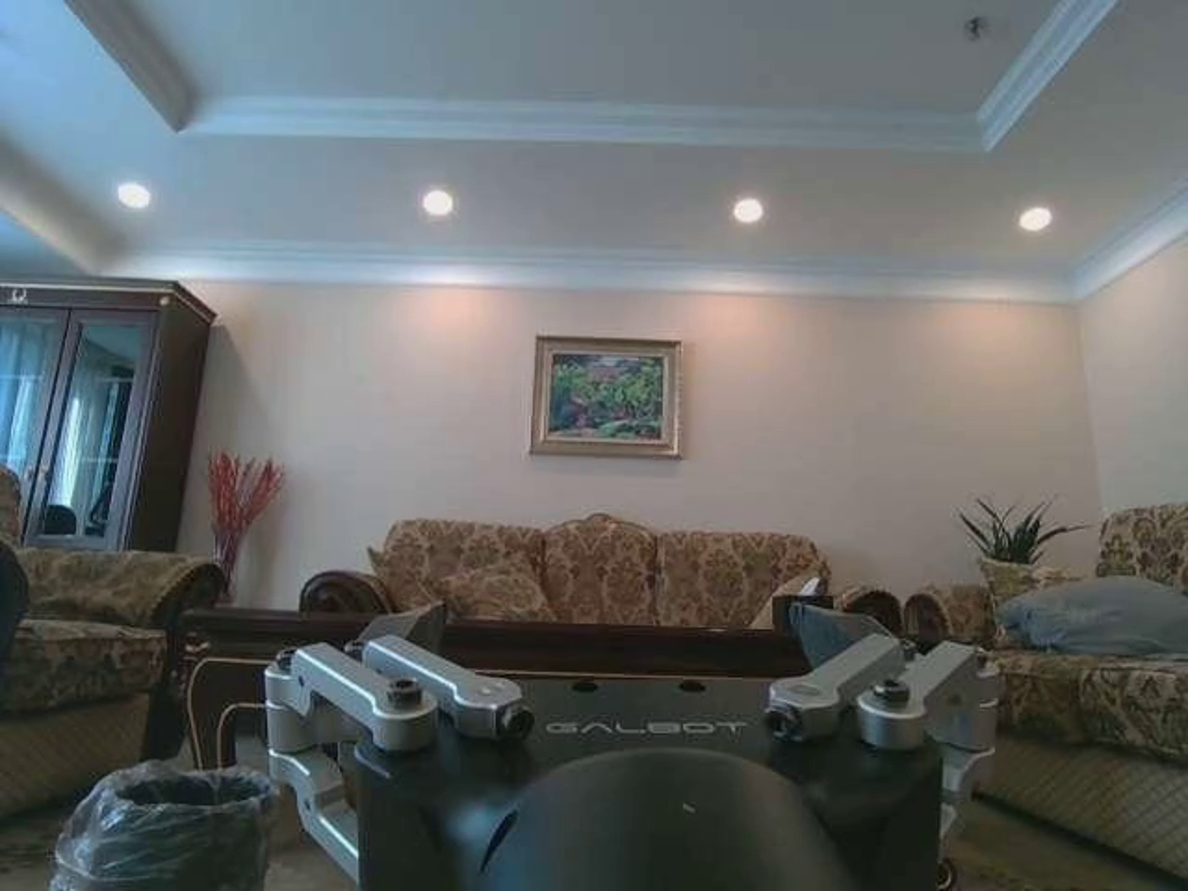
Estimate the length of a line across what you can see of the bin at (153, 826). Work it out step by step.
Physical span ≈ 27.1 cm
Edge pixels: (64, 826), (270, 826)
Apparent span = 270 − 64 = 206 px
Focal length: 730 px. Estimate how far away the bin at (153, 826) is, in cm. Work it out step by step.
Distance from the camera = focal length × physical span ÷ apparent span = 730 × 27.1 ÷ 206 = 96.0 cm
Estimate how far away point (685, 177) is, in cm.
333.1
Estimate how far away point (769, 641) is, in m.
1.53
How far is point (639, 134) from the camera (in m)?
3.06
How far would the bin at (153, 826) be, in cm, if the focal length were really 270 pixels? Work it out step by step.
Distance from the camera = focal length × physical span ÷ apparent span = 270 × 27.1 ÷ 206 = 35.5 cm
